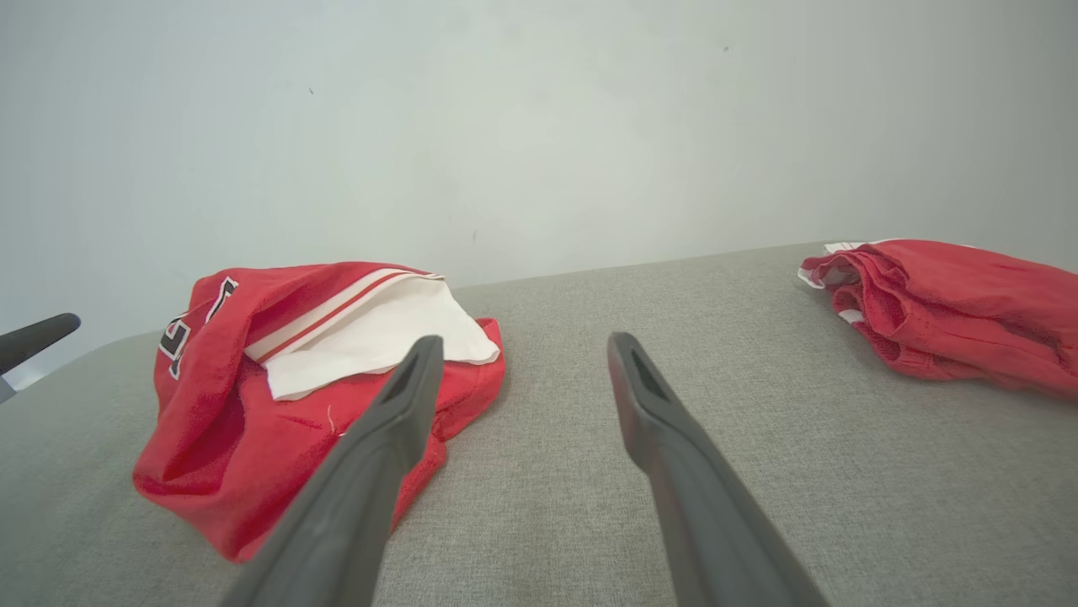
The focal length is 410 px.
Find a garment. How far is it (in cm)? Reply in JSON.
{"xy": [282, 330], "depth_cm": 23.2}
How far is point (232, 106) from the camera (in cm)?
55.9
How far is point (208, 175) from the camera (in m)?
0.609
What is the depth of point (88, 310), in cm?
75.9
